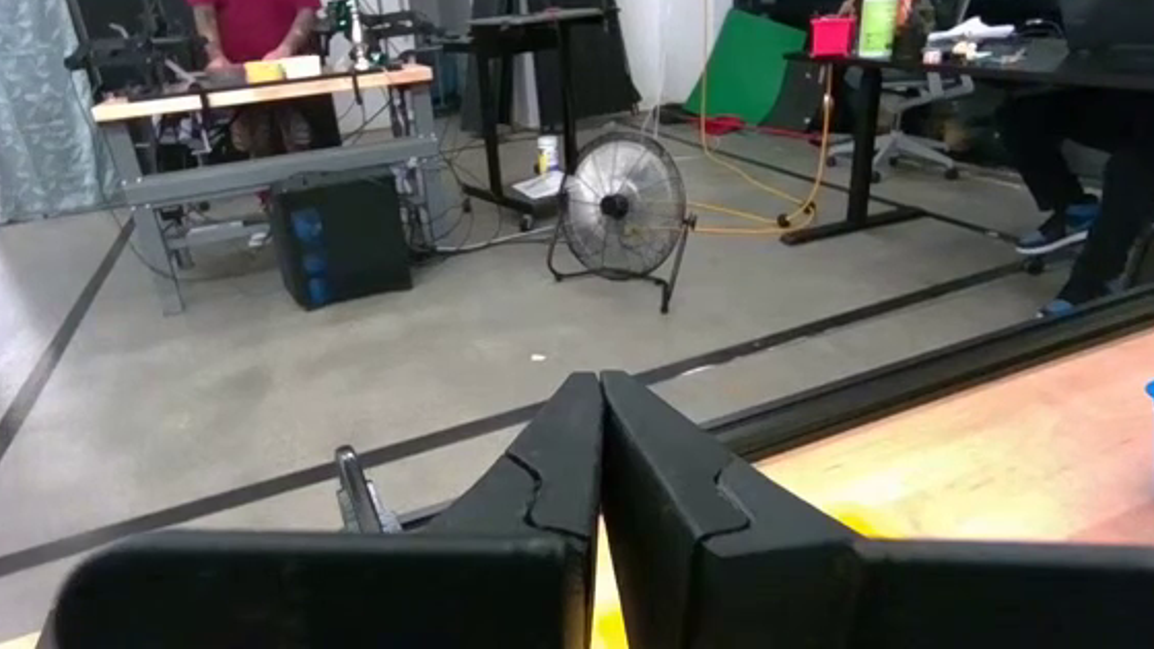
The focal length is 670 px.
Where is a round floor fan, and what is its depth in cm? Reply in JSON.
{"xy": [623, 217], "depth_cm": 232.2}
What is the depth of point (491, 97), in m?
3.255
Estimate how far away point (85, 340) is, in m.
2.461
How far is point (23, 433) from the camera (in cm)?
193.9
